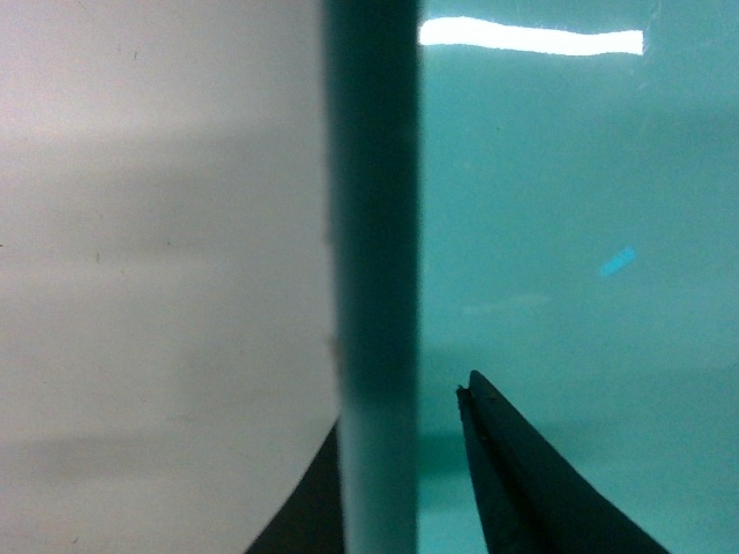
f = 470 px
camera to point (137, 24) distance pls
A rough figure will do. -> approximately 12cm
camera to point (192, 97) distance pls
A rough figure will do. -> approximately 13cm
camera to the pale tabletop seen at (163, 255) distance pls
A rough figure will do. -> approximately 13cm
camera to point (501, 498) distance pls
A rough figure will do. -> approximately 8cm
camera to point (104, 458) distance pls
A rough figure will do. -> approximately 15cm
camera to point (157, 111) distance pls
A rough figure will do. -> approximately 13cm
depth of point (135, 425)
A rough figure will do. -> approximately 14cm
what depth is point (252, 68) at
A rough figure will do. -> approximately 12cm
